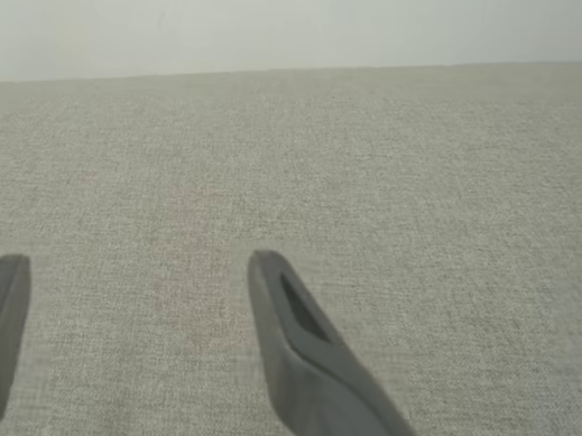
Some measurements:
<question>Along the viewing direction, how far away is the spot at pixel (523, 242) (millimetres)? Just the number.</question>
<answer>237</answer>
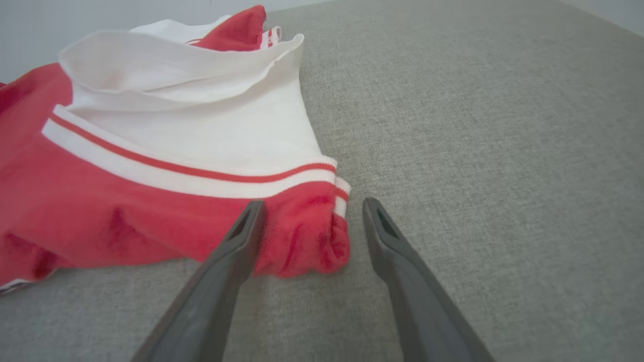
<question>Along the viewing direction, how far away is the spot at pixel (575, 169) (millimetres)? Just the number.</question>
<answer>106</answer>
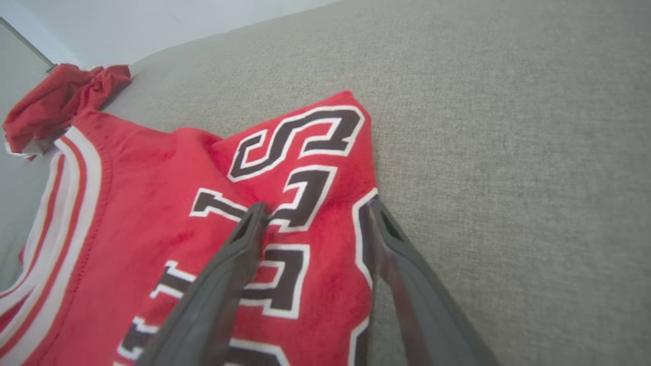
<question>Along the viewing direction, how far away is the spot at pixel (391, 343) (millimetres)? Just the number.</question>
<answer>82</answer>
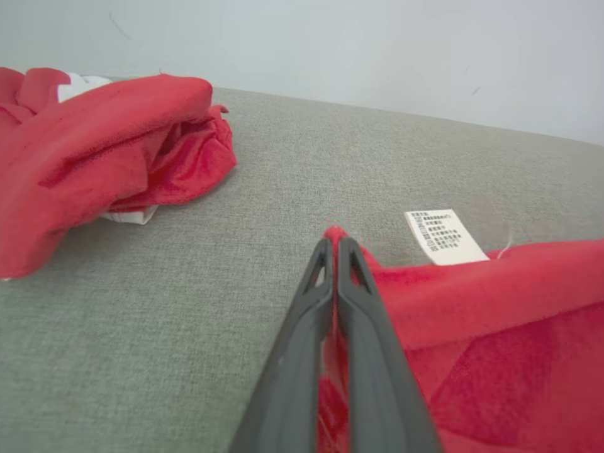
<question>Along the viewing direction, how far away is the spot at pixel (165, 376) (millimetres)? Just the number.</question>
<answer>126</answer>
